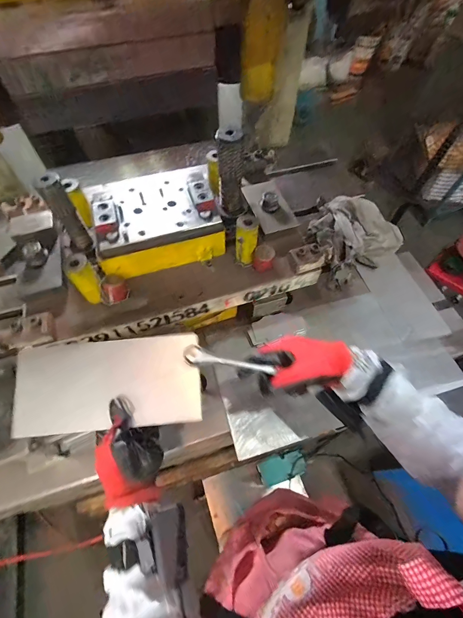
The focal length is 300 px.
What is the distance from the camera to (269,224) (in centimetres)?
66.1

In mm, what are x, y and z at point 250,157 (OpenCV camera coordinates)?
(46, -368, 720)

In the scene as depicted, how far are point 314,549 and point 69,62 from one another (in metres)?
0.653

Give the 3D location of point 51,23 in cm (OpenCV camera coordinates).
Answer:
(-16.2, -25.8, 26.8)

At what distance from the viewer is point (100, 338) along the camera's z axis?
0.544 meters

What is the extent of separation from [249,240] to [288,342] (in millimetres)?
217

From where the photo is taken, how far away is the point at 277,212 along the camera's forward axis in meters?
0.653

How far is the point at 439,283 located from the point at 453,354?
61.0 cm

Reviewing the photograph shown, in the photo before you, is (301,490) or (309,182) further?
(301,490)

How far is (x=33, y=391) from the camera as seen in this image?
42.4cm

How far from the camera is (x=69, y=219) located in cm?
50.2

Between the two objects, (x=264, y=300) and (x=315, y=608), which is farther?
(x=264, y=300)

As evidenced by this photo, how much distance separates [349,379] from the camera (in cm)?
37.6

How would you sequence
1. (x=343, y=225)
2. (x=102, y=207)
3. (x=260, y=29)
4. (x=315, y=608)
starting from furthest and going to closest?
1. (x=343, y=225)
2. (x=102, y=207)
3. (x=260, y=29)
4. (x=315, y=608)

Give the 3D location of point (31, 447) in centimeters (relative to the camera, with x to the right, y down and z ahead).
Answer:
(-30.8, 21.3, 45.5)

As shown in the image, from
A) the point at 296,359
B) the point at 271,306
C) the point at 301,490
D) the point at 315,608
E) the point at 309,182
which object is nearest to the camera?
the point at 315,608

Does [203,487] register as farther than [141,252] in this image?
Yes

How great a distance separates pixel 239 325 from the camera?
0.680 meters

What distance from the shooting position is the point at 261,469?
1.214m

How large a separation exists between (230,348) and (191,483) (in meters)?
0.824

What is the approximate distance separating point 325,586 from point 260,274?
0.466 meters

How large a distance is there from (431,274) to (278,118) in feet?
2.672

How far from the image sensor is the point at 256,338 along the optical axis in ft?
2.138
